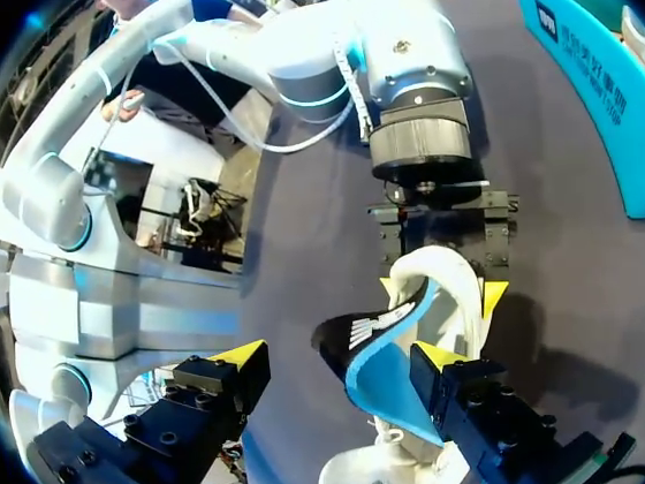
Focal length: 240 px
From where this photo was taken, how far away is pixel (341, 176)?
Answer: ~36.3 centimeters.
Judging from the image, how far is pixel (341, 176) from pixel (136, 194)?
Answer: ~244.3 centimeters.
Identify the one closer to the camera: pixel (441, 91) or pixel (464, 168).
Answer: Pixel (464, 168).
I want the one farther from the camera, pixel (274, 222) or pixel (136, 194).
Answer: Pixel (136, 194).
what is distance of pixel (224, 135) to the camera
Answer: ~266.8 centimeters.
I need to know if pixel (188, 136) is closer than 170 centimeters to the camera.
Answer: No.
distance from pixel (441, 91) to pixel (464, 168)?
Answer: ~7.9 centimeters.
